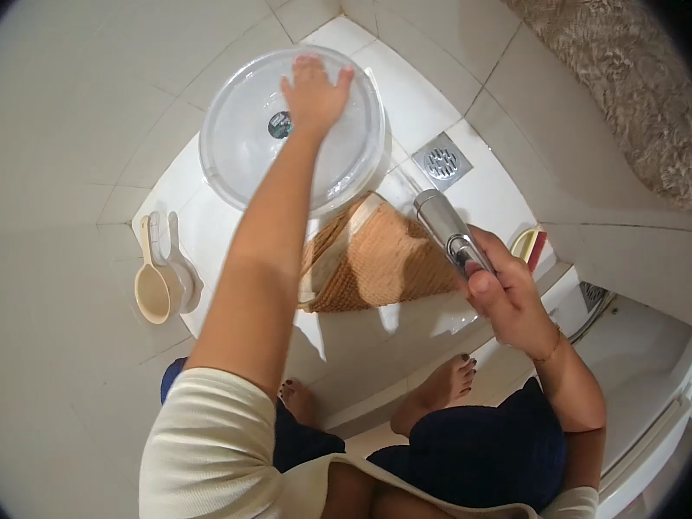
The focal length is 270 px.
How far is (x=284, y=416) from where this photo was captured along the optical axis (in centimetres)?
41.3

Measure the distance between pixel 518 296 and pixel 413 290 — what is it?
0.367m

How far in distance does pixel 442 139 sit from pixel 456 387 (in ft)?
1.739

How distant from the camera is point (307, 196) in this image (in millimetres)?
290

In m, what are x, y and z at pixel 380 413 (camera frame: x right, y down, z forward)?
(0.084, 0.351, 0.534)

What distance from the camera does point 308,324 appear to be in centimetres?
60.5

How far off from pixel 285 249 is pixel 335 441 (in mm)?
391

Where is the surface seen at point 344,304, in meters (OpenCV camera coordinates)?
(-0.003, 0.091, 0.539)

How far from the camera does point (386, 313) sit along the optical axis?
0.579 m

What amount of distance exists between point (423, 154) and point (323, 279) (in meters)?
0.347

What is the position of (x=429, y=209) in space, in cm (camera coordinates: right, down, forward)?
(6.4, -3.8, 19.3)

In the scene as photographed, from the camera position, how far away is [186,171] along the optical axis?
0.609 m

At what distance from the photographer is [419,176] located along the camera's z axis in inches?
21.29

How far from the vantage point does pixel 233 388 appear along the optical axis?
14.5 centimetres

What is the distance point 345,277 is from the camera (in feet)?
1.687

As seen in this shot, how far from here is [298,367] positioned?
627mm
